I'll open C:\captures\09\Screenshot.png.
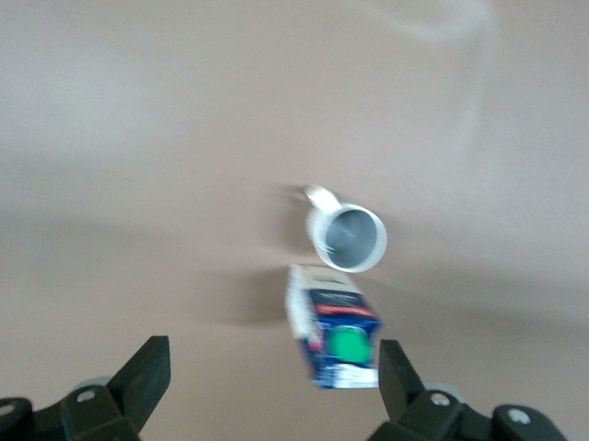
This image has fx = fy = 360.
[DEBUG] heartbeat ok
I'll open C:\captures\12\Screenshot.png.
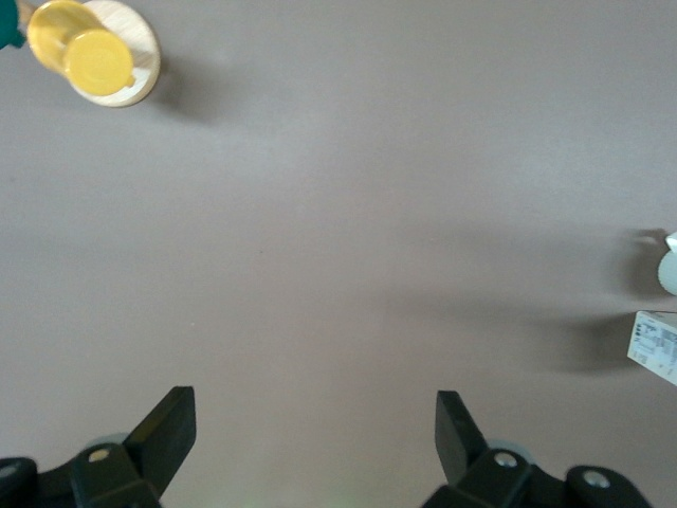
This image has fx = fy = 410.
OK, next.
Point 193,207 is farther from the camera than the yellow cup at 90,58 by 16.2 centimetres.
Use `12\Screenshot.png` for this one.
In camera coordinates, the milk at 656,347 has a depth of 54.0 centimetres.
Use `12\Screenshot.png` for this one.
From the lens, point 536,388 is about 61.0 centimetres away.
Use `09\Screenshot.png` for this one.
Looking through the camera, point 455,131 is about 52.1 centimetres away.
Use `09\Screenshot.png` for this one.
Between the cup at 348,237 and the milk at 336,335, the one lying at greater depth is the cup.
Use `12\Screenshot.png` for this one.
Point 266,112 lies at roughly 54.9 centimetres from the camera.
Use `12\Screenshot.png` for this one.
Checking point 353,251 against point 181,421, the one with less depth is point 181,421.
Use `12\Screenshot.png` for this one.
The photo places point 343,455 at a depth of 64.5 centimetres.
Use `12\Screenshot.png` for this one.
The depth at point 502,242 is 57.0 centimetres.
